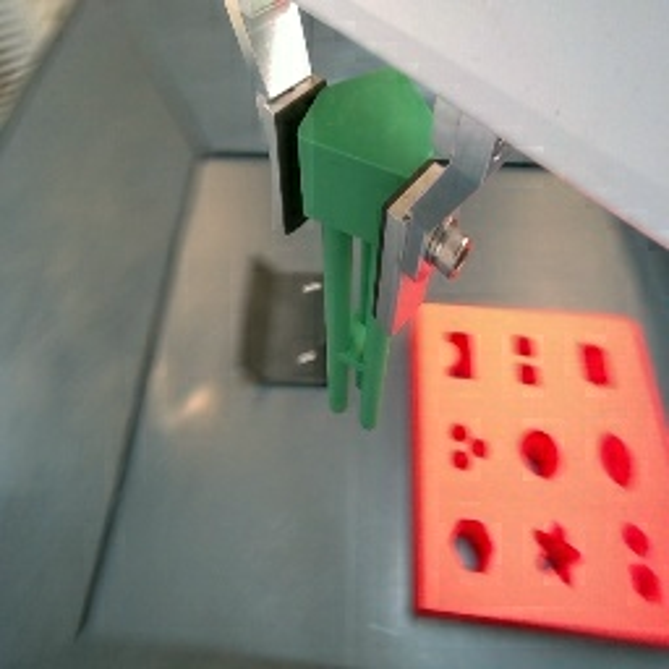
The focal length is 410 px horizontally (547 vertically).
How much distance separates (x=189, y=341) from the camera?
0.503 meters

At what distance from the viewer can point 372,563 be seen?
39.4 centimetres

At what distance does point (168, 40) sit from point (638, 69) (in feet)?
2.426

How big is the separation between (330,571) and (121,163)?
0.456 metres

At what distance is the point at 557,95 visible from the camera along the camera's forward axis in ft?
0.199

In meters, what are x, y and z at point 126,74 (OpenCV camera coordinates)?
(-0.284, -0.277, 0.574)

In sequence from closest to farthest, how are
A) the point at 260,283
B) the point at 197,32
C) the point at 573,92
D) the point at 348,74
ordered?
1. the point at 573,92
2. the point at 260,283
3. the point at 348,74
4. the point at 197,32

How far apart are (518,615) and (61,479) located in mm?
423

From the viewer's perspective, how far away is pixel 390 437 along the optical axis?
44.4cm

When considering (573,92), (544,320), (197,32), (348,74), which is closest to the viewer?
(573,92)

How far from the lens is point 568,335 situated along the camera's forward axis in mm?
427

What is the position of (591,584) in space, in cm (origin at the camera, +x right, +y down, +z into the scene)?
(21.9, 15.5, 33.4)

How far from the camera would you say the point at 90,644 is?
1.224ft

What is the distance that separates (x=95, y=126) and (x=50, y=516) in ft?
1.168

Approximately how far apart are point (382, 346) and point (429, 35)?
0.129 meters

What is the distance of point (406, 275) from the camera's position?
0.121 meters

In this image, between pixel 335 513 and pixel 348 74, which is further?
pixel 348 74

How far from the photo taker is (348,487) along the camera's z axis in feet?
1.393

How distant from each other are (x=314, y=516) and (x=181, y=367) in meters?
0.209

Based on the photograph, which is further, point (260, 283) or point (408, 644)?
point (260, 283)

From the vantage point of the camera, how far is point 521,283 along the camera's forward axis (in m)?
0.517

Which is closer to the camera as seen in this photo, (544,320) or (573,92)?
(573,92)

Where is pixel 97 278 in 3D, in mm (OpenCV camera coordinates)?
(-265, -49, 469)
